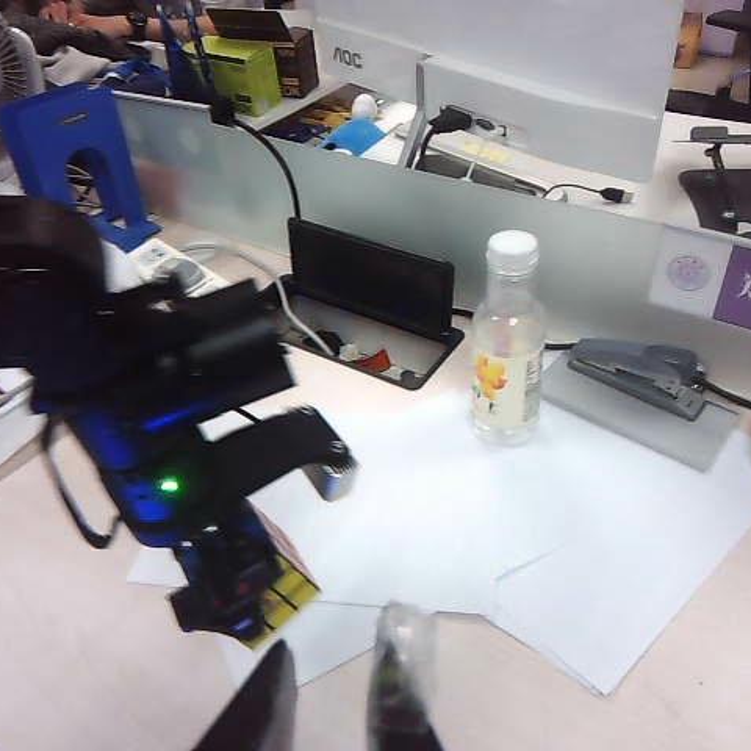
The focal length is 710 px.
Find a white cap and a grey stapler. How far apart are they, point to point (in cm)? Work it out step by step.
White cap: at (512, 252), depth ~ 57.1 cm
Grey stapler: at (639, 366), depth ~ 71.3 cm
Difference in the image plane ~ 17.5 cm
Depth difference = 71.3 - 57.1 = 14.2 cm
Distance = sqrt(difference in the image plane**2 + depth difference**2) = sqrt(17.5**2 + 14.2**2) = 22.5 cm
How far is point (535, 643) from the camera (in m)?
0.537
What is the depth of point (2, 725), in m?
0.506
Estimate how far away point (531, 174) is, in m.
0.966
